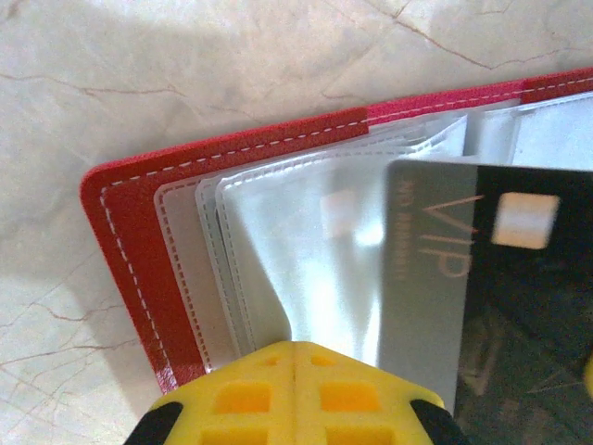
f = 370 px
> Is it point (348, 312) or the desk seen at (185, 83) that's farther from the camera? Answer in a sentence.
The more distant is point (348, 312).
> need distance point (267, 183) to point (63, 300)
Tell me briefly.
About 5 centimetres.
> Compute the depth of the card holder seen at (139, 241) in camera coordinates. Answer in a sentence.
It's roughly 7 centimetres from the lens.
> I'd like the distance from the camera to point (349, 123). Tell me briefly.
Estimated at 8 centimetres.
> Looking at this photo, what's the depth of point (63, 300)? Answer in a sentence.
Point (63, 300) sits about 8 centimetres away.
